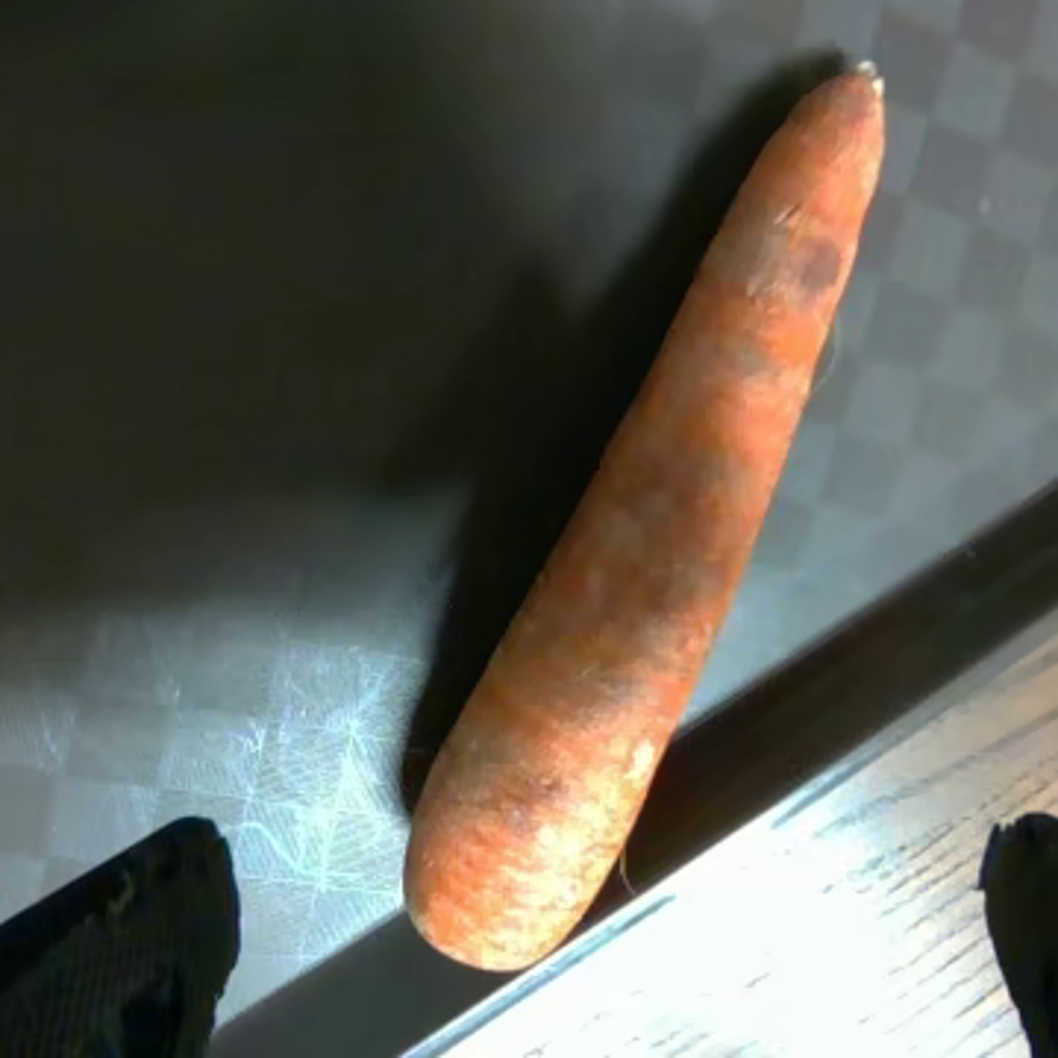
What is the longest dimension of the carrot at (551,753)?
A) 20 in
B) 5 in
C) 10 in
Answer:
B
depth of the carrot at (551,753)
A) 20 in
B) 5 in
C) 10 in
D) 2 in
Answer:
B
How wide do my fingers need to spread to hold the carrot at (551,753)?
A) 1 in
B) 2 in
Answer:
A
